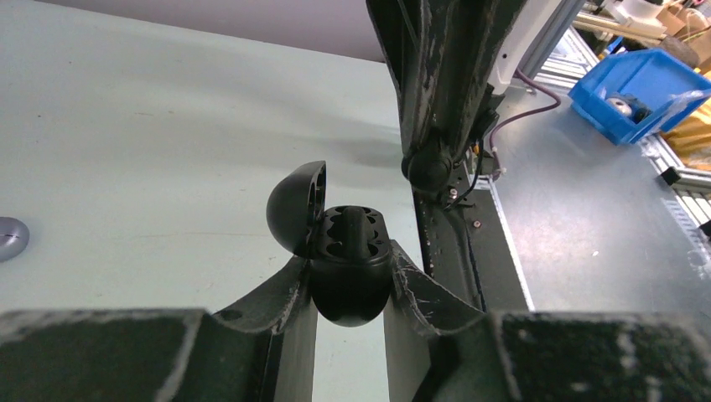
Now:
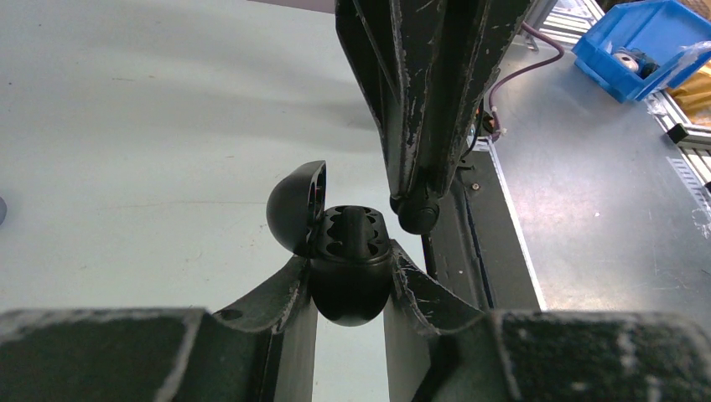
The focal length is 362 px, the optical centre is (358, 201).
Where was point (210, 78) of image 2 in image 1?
[225, 114]
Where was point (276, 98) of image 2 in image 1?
[287, 134]
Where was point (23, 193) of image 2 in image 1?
[45, 221]
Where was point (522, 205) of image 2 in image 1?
[522, 243]
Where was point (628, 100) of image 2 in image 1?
[622, 143]
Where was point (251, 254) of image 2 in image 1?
hidden
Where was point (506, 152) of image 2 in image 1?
[506, 191]
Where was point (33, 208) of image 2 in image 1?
[53, 235]
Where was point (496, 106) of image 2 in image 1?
[497, 147]
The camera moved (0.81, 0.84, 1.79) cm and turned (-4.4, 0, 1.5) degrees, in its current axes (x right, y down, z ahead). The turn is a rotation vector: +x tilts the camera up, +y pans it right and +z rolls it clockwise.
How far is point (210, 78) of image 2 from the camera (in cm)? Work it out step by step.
Same point in image 1: (225, 114)
Lens distortion: small
Without the rotation = (225, 114) rotated by (4.4, 0, -1.5) degrees = (219, 88)
Parallax in y = 88 - 78 = 10 px
Pixels from centre = 88 - 201 = -113 px
Depth = (focal length · move down - pixels from centre · move ahead) / parallax = (362 · 0.84 - (-113) · 1.79) / 10 = (304.08 - (-202.27)) / 10 = 506.35 / 10 = 50.6 cm
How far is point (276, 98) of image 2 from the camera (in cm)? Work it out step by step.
Same point in image 1: (287, 134)
Lens distortion: small
Without the rotation = (287, 134) rotated by (4.4, 0, -1.5) degrees = (284, 107)
Parallax in y = 107 - 98 = 9 px, too small to triangulate
Depth by eye ≈ 51.2 cm
